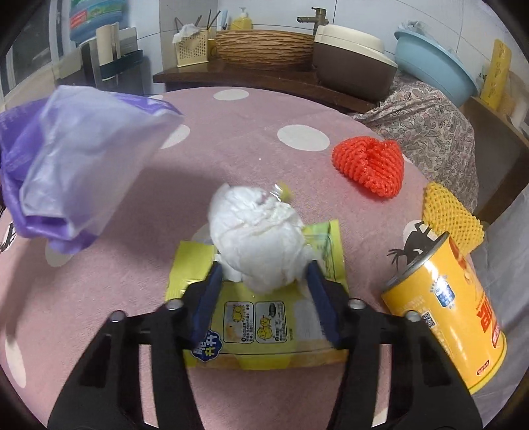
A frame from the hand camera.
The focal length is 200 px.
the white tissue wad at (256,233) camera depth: 0.11 meters.
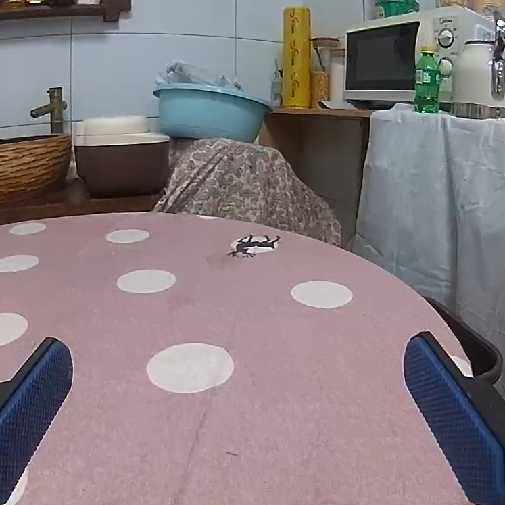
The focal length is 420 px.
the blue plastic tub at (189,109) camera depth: 1.08 meters.
